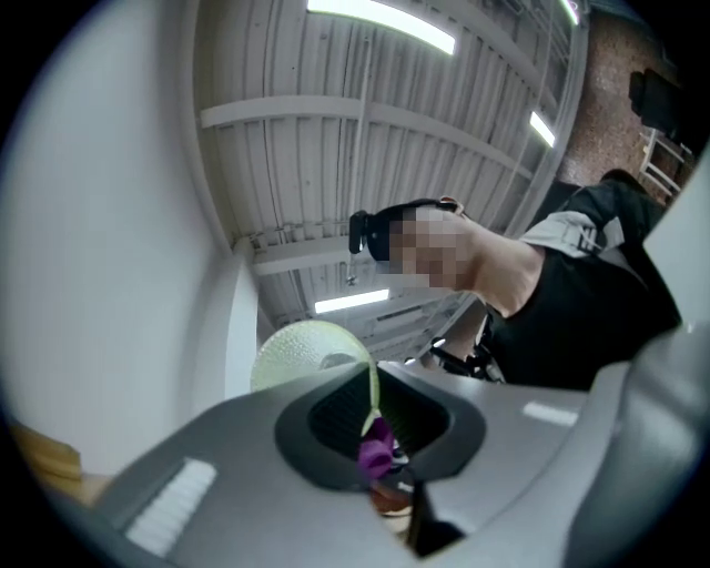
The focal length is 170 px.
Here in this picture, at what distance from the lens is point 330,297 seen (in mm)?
3074

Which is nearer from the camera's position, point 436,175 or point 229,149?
point 229,149

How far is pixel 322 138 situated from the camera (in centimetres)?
131.1

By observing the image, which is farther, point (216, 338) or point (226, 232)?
point (226, 232)

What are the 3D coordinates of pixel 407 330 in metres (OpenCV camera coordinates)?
(1.266, 1.400, 4.654)

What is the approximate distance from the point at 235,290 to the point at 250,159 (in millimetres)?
1233

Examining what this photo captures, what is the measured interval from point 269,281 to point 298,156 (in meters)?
1.724

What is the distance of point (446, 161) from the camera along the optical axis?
1868mm

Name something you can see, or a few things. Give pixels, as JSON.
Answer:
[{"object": "mug", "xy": [305, 350]}]

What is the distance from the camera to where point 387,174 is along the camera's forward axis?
181.2cm

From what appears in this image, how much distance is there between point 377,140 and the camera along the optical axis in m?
1.482

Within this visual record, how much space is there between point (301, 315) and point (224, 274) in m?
2.012

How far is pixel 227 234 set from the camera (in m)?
1.382

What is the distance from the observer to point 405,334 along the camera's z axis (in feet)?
14.980

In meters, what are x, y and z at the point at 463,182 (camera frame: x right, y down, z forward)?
(1.564, -1.568, 2.192)

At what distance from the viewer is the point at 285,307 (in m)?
2.828

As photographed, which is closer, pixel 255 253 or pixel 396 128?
pixel 396 128

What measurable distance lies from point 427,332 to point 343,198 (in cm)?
442.6
